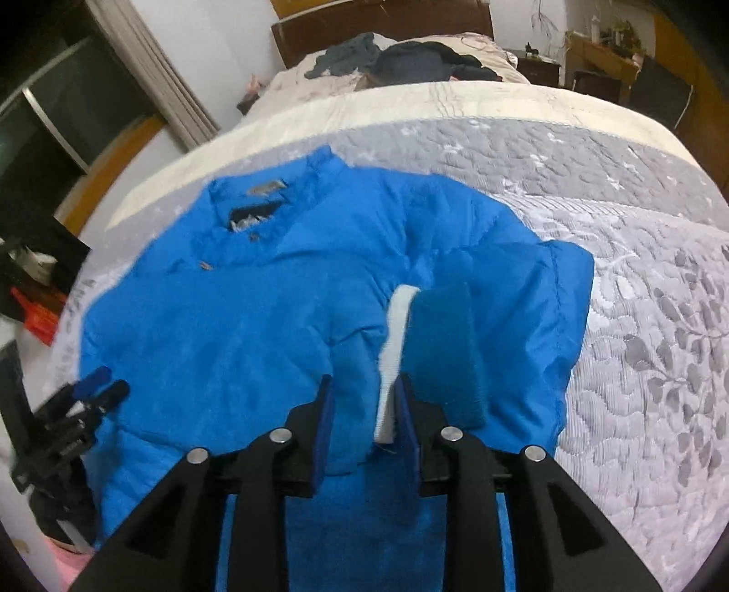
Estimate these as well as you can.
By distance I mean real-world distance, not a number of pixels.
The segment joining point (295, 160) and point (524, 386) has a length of 11.4 inches.
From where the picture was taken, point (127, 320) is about 7.7 inches away.
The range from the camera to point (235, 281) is 7.1 inches.
